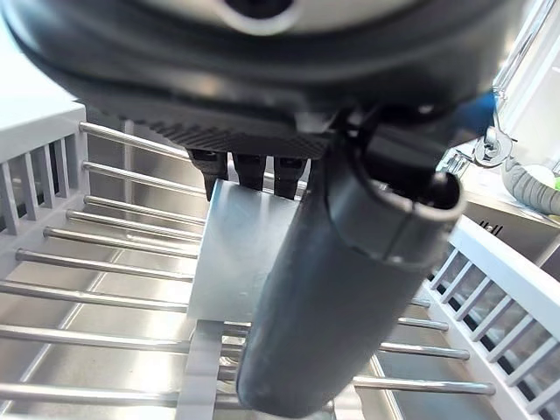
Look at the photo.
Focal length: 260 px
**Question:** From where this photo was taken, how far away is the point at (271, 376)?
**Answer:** 0.074 meters

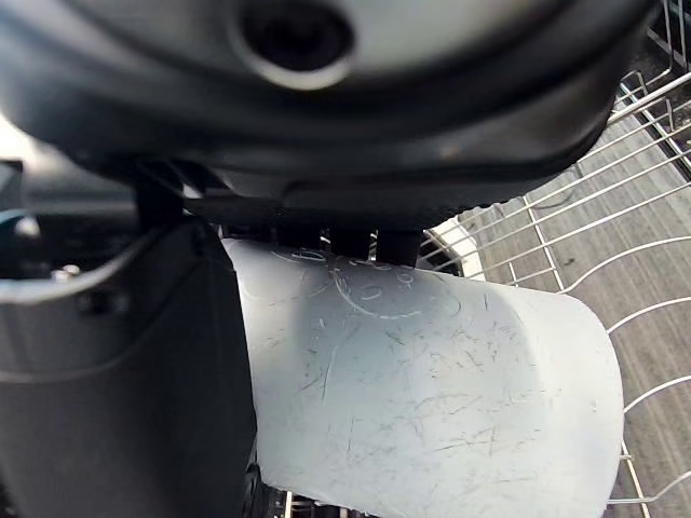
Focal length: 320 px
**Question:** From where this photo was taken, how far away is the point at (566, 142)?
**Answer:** 0.054 meters

